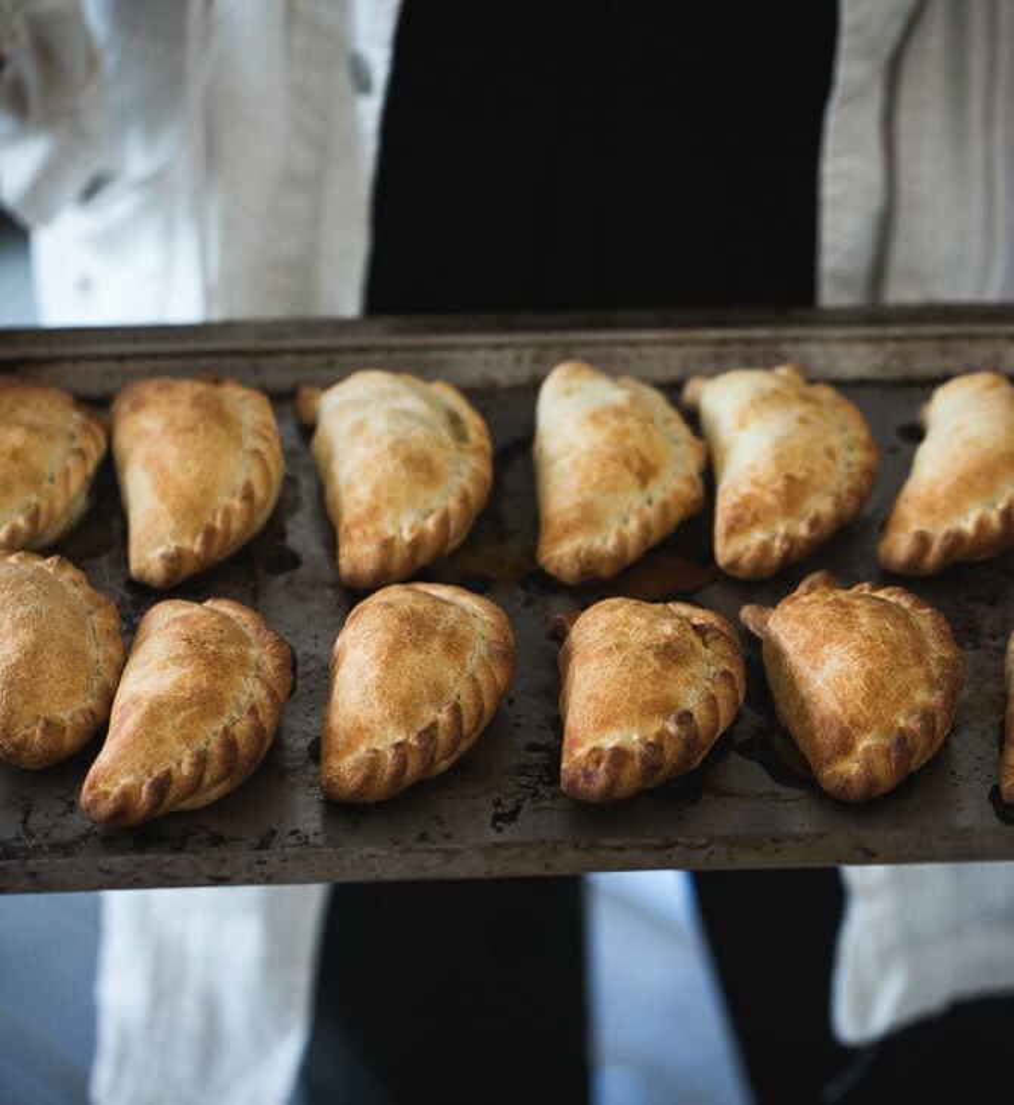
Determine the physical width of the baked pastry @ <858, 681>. 9.6 centimetres
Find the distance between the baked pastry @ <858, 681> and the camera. 106.2 centimetres
